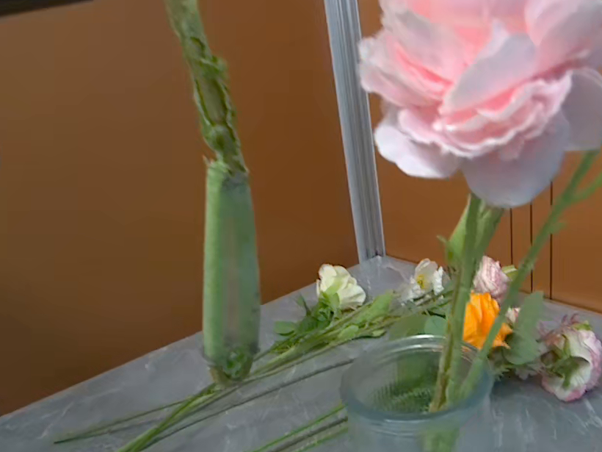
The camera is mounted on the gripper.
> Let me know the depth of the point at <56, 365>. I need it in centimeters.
77.9
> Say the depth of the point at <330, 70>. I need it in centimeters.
95.0
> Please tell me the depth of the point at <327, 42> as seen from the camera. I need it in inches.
37.0
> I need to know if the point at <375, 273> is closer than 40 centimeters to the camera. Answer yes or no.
no
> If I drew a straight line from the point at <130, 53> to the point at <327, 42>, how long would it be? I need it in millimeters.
331
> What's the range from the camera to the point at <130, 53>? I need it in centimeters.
78.2
